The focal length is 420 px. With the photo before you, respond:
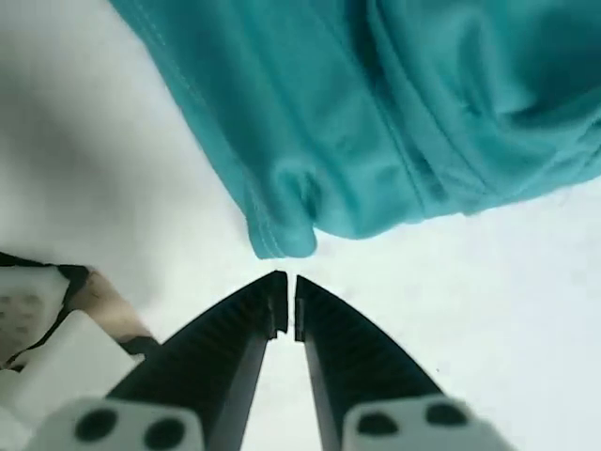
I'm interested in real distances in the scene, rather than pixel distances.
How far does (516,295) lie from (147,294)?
154mm

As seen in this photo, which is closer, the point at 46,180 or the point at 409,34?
the point at 409,34

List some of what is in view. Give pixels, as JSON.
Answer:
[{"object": "shirt", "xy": [283, 236]}]

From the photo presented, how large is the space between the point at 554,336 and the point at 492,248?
54 mm

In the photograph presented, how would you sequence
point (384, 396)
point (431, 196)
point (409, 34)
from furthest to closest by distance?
point (431, 196) → point (409, 34) → point (384, 396)

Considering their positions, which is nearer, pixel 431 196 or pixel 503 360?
pixel 431 196

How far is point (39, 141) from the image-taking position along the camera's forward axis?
153 millimetres

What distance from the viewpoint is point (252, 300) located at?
0.12m

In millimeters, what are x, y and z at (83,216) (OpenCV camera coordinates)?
(-88, -4, 165)

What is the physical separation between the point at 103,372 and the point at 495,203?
0.504ft

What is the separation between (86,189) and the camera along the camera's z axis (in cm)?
16.0

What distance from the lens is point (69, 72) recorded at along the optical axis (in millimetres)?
143

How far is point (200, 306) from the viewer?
18.2 cm

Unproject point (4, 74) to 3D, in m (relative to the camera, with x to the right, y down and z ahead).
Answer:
(-0.104, -0.051, 0.143)

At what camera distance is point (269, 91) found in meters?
0.13

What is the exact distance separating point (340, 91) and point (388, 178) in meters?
0.03

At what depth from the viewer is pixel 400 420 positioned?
0.242 feet

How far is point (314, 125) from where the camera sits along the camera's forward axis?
0.13 meters
